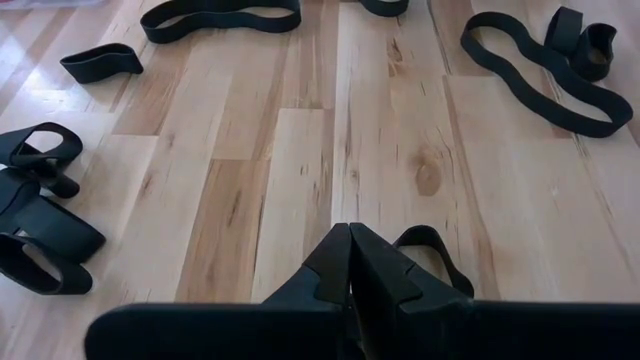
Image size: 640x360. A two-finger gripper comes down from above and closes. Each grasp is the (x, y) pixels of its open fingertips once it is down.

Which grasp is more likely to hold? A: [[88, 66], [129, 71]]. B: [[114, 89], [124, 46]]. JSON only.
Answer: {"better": "B", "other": "too_narrow"}

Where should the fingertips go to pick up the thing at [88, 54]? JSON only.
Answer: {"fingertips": [[56, 85], [158, 59]]}

